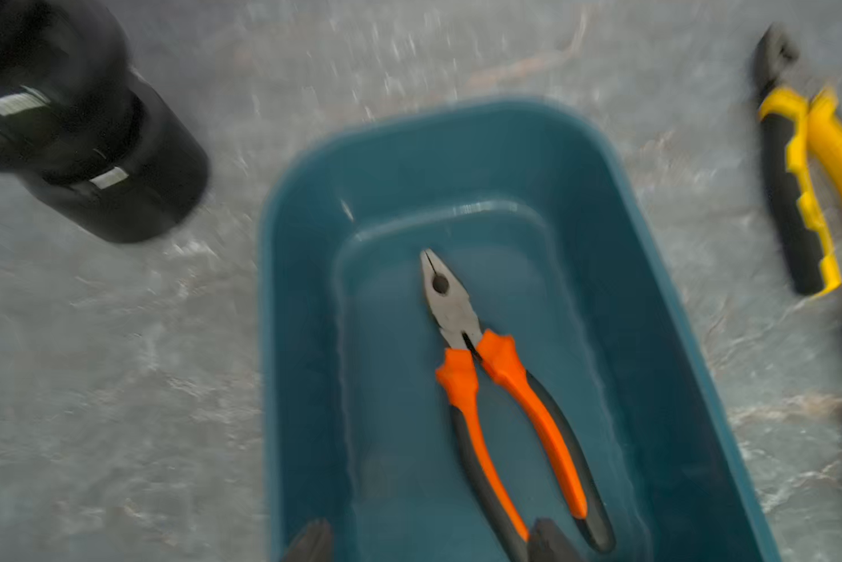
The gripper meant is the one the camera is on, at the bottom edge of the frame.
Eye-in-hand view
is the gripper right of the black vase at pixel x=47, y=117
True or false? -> true
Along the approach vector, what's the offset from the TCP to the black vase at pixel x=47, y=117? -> 141 millimeters.
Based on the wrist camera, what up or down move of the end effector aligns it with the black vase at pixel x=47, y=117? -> A correction of 87 millimeters up.
